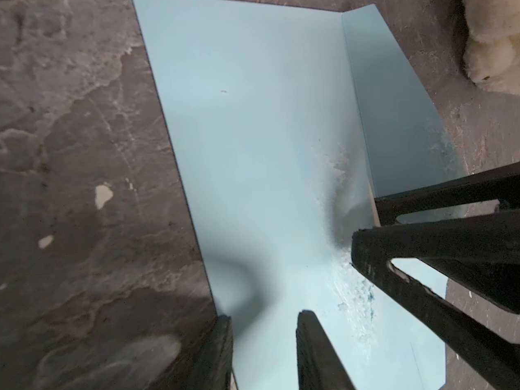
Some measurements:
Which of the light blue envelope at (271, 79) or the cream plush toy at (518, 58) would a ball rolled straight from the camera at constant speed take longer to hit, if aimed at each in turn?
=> the cream plush toy
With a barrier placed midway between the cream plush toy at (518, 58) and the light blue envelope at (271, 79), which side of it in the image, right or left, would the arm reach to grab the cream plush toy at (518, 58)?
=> right
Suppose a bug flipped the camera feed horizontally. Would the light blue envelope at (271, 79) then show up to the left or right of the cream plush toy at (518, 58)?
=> right
